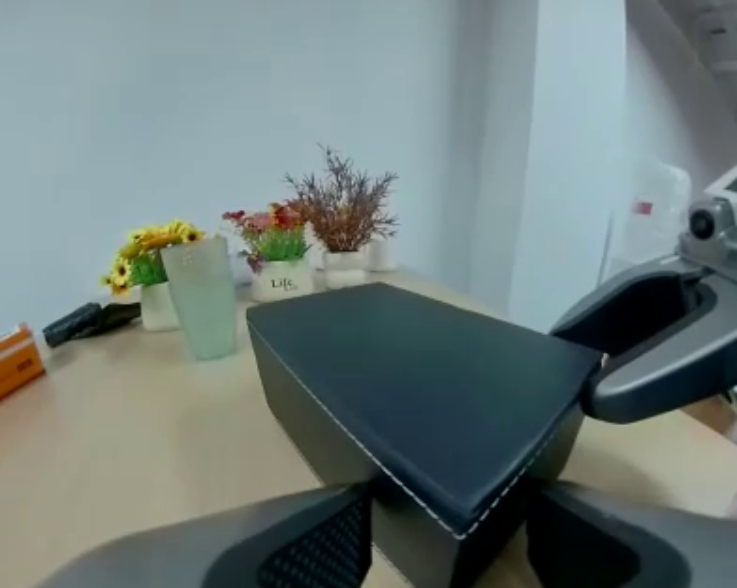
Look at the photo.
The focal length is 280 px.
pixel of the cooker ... Not in view.
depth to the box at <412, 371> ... 11.6 cm.
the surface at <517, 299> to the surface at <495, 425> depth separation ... 89.4 cm.
